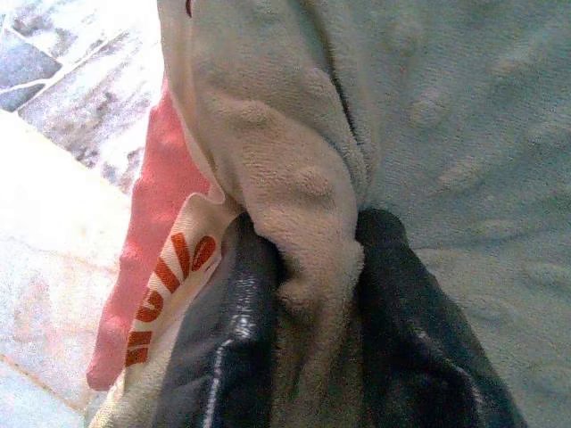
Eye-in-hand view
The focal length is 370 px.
Along the camera's viewing axis, the surface at <508, 211> is 0.095 m out.
Between the surface at <487, 86> and the surface at <42, 297>, the one that comes first in depth is the surface at <487, 86>.
Along the camera's viewing axis, the surface at <470, 54> is 0.081 m out.
For the surface at <161, 326> versus the surface at <364, 369>, closer to the camera is the surface at <364, 369>.
The surface at <508, 211> and the surface at <364, 369> are 0.058 m apart.
From the look of it, the surface at <30, 197> is 0.444 m from the camera.
Straight-line distance, the surface at <42, 297> to the surface at <30, 197>: 0.124 m.
